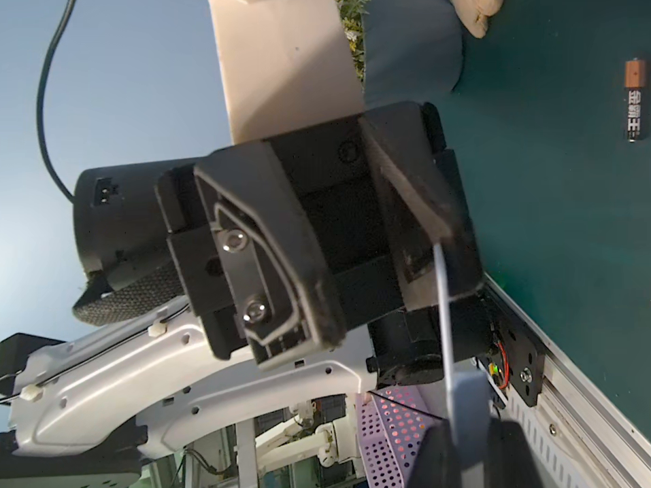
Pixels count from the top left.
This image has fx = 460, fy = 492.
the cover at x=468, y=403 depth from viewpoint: 89 mm
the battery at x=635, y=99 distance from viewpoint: 243 mm
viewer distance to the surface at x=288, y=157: 154 mm
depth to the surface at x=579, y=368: 350 mm
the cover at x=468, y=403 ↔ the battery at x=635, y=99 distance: 252 mm
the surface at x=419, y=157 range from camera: 133 mm
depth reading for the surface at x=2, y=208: 718 mm
